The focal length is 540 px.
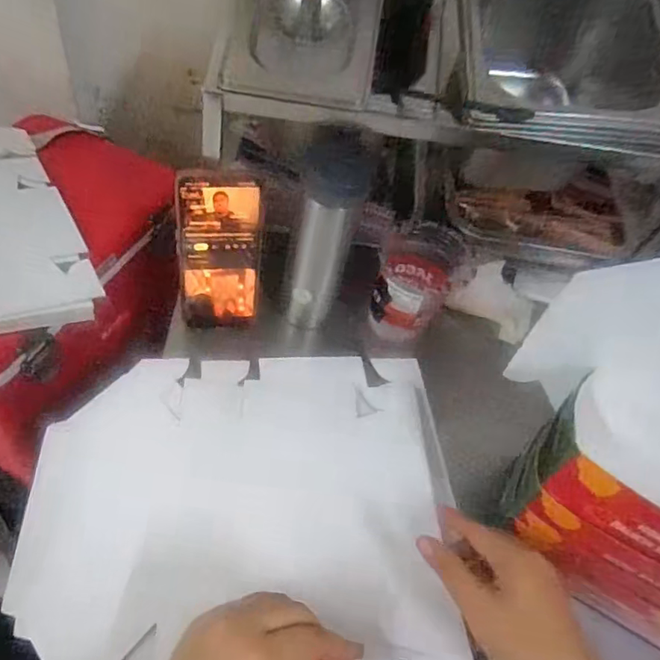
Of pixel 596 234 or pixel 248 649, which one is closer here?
pixel 248 649

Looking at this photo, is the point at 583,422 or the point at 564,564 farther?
the point at 583,422

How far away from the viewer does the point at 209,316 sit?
55.9 cm

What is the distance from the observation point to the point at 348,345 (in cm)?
61.4

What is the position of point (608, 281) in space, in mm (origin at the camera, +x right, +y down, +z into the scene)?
(205, -31, 459)

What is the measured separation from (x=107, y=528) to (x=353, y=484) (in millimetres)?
216

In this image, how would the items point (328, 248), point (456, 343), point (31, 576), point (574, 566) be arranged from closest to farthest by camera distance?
point (31, 576) < point (574, 566) < point (328, 248) < point (456, 343)

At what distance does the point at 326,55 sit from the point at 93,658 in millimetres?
493

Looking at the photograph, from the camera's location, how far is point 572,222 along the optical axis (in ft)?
2.08

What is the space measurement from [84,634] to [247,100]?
16.79 inches

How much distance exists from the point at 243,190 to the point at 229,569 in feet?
1.05

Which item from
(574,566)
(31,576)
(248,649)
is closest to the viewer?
(248,649)

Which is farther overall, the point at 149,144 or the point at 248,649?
the point at 149,144

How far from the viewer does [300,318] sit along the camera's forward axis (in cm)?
59.6

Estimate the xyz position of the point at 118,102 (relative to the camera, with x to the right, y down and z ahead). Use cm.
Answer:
(-30.8, -32.1, 79.3)

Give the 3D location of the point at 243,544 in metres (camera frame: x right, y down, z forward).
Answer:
(-0.072, 0.178, 0.424)

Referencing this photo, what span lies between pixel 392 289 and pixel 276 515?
239mm

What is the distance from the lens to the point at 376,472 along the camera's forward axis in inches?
19.01

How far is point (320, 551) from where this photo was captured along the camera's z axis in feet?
1.38

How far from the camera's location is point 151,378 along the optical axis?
1.684 ft

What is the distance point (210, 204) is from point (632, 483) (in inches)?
16.57

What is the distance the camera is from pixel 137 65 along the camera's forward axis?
0.77 meters

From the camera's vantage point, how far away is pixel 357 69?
45.5 centimetres
